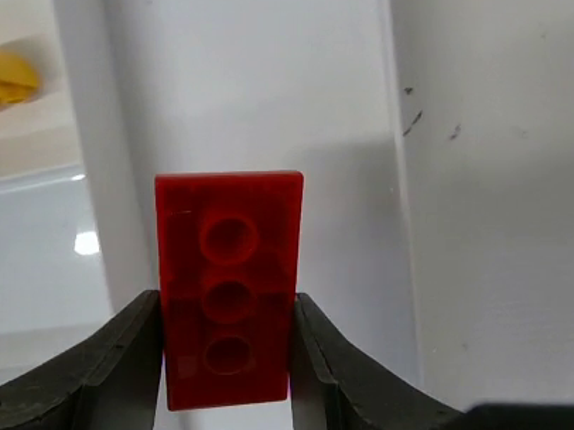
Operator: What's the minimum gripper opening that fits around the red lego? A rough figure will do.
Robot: about 30 mm
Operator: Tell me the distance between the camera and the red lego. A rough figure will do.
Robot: about 121 mm
